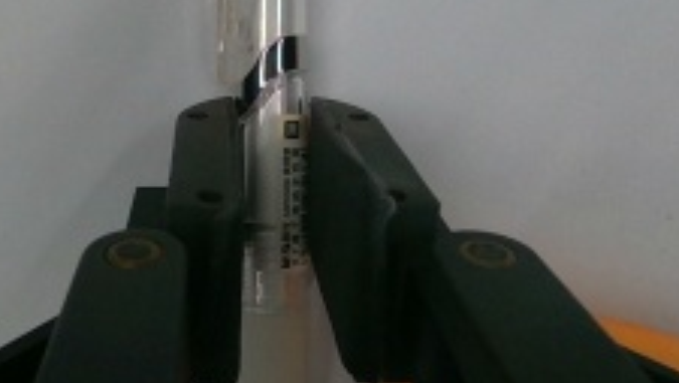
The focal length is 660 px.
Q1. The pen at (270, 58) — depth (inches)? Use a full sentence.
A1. In camera coordinates, the pen at (270, 58) has a depth of 3.5 in.

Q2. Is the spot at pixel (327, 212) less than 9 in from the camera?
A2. yes

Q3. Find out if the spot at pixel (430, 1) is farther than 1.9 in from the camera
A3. yes

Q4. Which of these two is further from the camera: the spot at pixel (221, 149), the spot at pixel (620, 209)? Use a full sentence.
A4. Of the pair the spot at pixel (221, 149) and the spot at pixel (620, 209), the one farther out is the spot at pixel (620, 209).

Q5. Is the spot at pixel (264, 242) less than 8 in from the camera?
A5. yes

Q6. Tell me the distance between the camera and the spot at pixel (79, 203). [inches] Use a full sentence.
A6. The spot at pixel (79, 203) sits 4.4 in from the camera.

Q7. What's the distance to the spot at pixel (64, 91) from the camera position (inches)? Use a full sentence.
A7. The distance between the lens and the spot at pixel (64, 91) is 4.3 in.

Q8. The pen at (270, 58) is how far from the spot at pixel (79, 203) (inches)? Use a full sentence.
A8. Going straight from the spot at pixel (79, 203) to the pen at (270, 58) covers 1.9 in.

